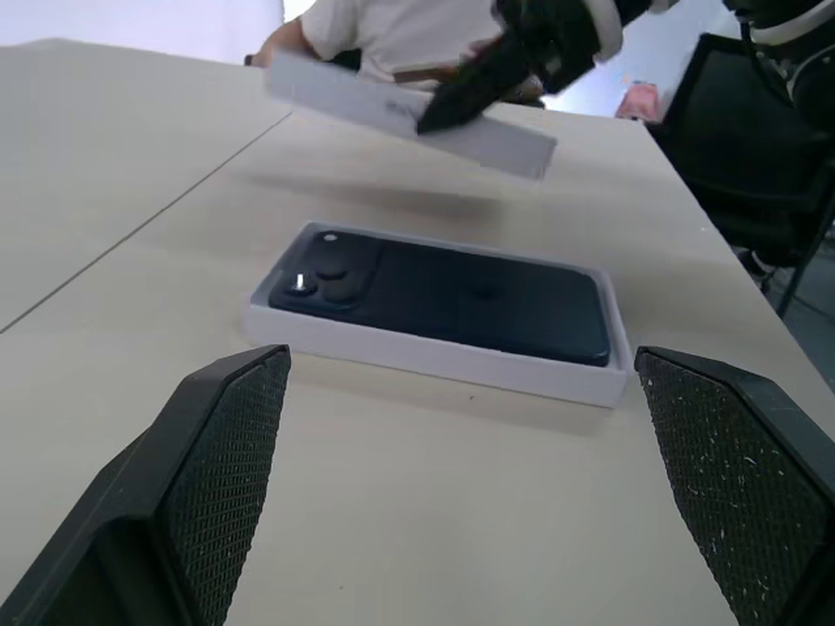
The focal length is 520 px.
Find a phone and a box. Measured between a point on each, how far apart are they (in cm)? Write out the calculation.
Phone: at (483, 300), depth ≈ 25.3 cm
Box: at (311, 335), depth ≈ 23.1 cm
Difference across the image ≈ 8.2 cm
Depth difference = 25.3 - 23.1 = 2.2 cm
Distance = √(difference across the image² + depth difference²) = √(8.2² + 2.2²) = 8.5 cm
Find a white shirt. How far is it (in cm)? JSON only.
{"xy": [398, 33], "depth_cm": 92.1}
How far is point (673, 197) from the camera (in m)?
0.469
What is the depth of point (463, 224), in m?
0.361
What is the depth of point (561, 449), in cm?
20.4
